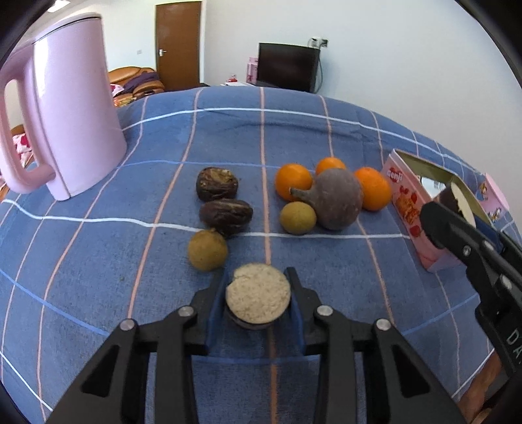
If a marble started at the blue checked cloth located at <89, 261> and rolled straight toward the left edge of the photo, would it cross the photo's centre line?

no

If this photo were rotated a quarter turn clockwise, which part would the blue checked cloth located at <89, 261> end up in, bottom or top?

top

